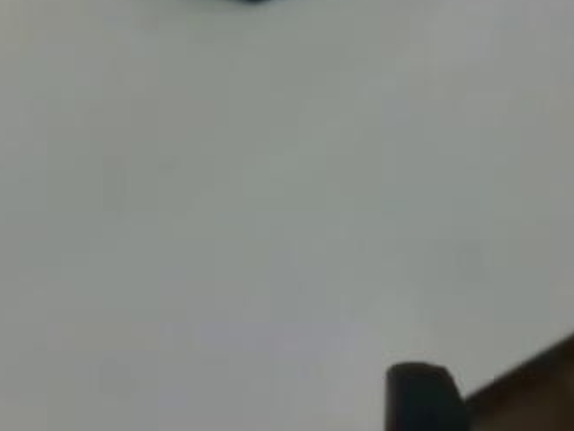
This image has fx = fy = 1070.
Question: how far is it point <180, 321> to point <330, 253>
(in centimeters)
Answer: 7.2 cm

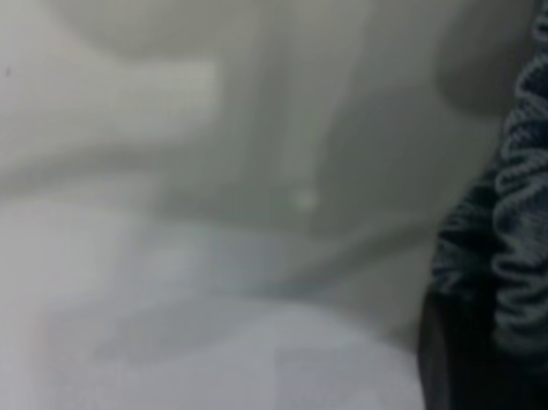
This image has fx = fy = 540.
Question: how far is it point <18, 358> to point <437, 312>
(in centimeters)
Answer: 7.9 cm

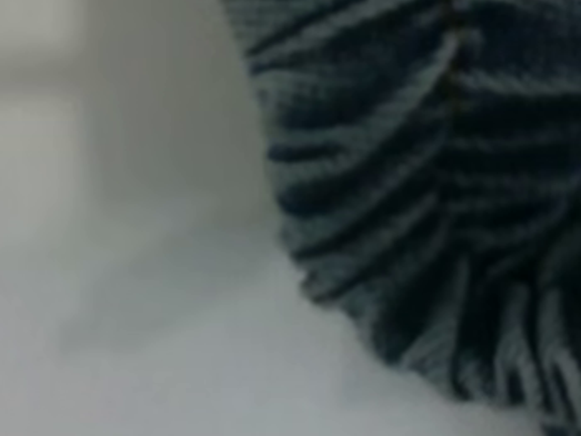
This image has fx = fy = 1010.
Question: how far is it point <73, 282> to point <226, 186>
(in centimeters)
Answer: 2.4 cm

